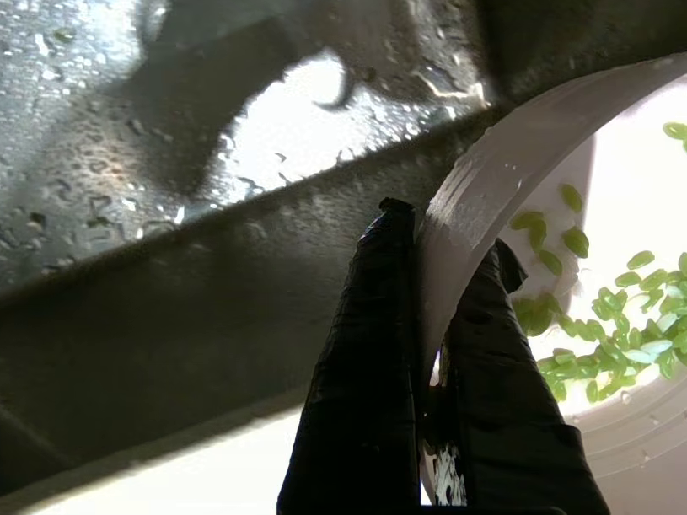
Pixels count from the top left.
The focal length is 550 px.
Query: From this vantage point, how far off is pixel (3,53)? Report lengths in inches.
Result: 14.4
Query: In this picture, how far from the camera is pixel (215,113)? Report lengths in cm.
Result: 39.3
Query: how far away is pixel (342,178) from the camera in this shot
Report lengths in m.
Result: 0.419
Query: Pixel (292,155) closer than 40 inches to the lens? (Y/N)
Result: Y
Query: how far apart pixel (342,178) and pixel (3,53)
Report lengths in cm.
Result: 23.6
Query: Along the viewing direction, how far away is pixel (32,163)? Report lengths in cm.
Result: 39.8
